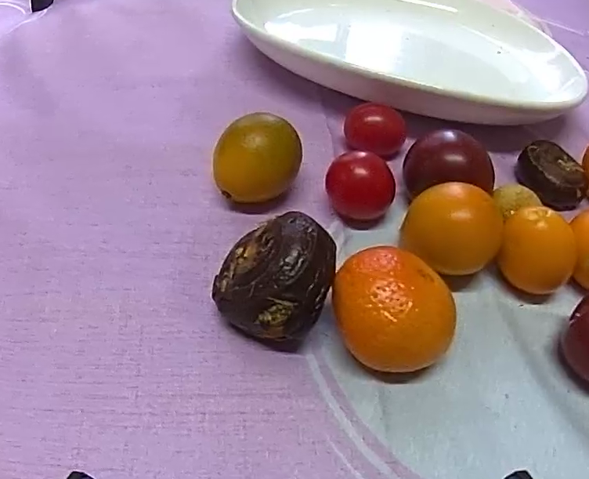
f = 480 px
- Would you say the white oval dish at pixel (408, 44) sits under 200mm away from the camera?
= No.
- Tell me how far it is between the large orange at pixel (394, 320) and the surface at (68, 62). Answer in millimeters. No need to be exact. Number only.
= 302
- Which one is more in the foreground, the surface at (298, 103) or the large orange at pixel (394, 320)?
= large orange at pixel (394, 320)
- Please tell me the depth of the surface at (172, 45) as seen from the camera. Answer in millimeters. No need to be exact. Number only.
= 327
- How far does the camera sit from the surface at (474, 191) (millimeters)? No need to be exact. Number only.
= 176
